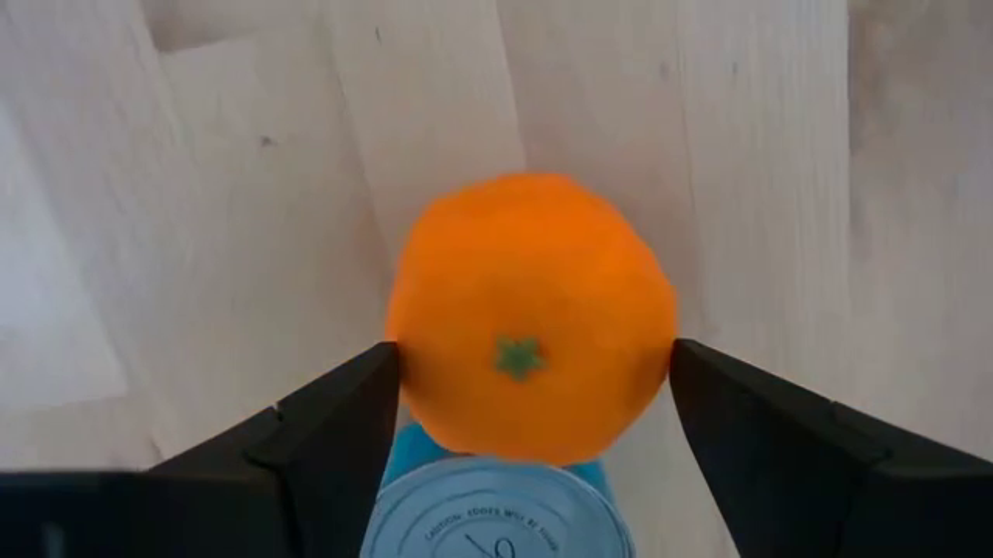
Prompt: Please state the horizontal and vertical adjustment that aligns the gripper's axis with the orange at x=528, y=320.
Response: left 0.4 centimeters, up 1.2 centimeters

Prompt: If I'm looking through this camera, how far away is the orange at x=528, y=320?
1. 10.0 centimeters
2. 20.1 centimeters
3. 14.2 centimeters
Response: 1.

